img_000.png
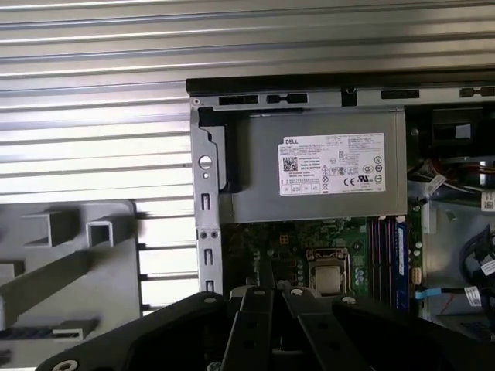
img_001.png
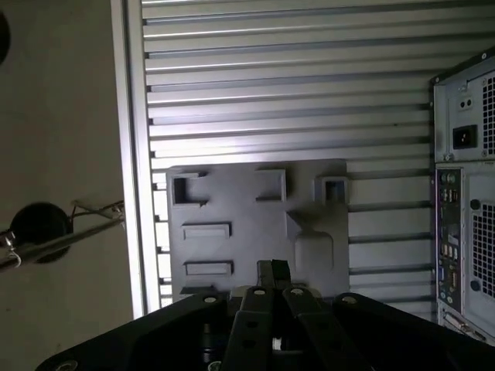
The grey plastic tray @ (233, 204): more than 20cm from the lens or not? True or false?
True.
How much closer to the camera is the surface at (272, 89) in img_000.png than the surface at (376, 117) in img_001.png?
15.7cm.
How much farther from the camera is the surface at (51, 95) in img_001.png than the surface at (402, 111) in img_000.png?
91.5cm.
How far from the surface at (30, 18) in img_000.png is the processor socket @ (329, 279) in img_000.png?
47.9cm.
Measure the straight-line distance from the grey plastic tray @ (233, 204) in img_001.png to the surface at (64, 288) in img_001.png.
112.7cm.
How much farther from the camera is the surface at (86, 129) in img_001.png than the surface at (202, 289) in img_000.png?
92.9cm.
